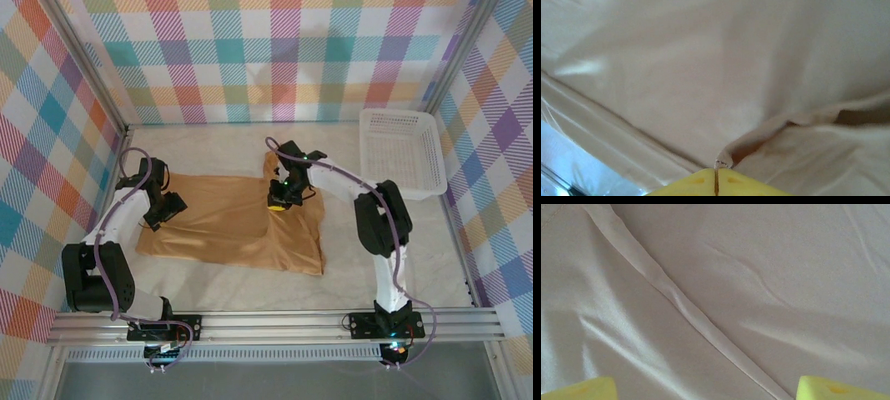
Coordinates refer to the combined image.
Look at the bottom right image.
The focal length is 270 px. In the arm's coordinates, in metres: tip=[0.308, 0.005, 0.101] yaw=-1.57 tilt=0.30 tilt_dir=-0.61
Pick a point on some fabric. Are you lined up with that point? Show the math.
Fabric: pixel (764, 245)
Where the gripper would land: (683, 317)
Error right in the picture ≈ 0.052 m
Error up in the picture ≈ 0.043 m
Picture right, in the arm's axes = (cos(yaw), sin(yaw)) = (cos(-1.57), sin(-1.57)) = (0.001, -1.000)
Picture up, in the arm's axes = (-sin(yaw), cos(yaw)) = (1.000, 0.001)
Move = error right × picture right + error up × picture up = 0.052 × (0.001, -1.000) + 0.043 × (1.000, 0.001) = (0.043, -0.052) m
Target = tip + move = (0.308, 0.005) + (0.043, -0.052) = (0.351, -0.047) m
Length of the move = √(0.043² + (-0.052)²) = 0.067 m
Lined up (within 0.02 m)? 0.067 ≥ 0.02, so no
